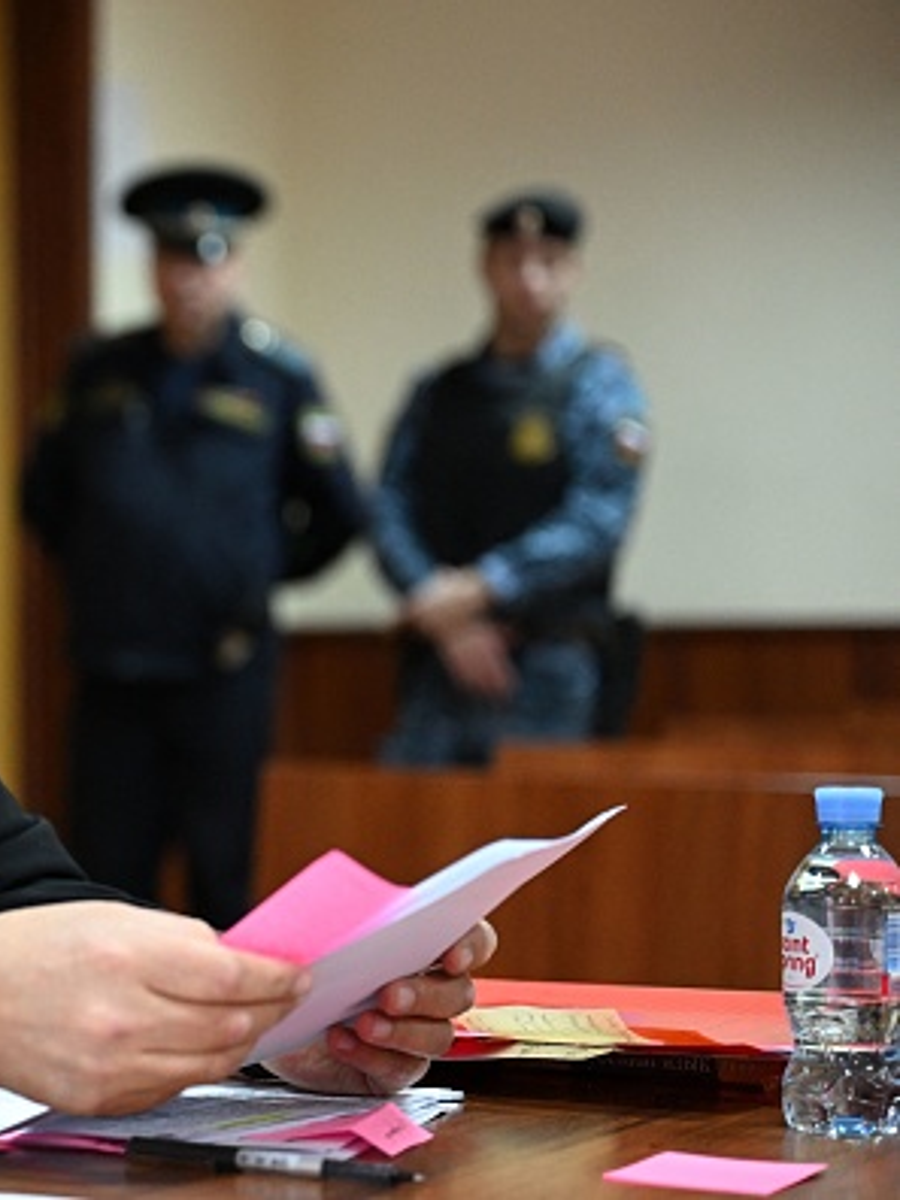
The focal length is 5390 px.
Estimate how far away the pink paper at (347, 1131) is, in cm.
247.5
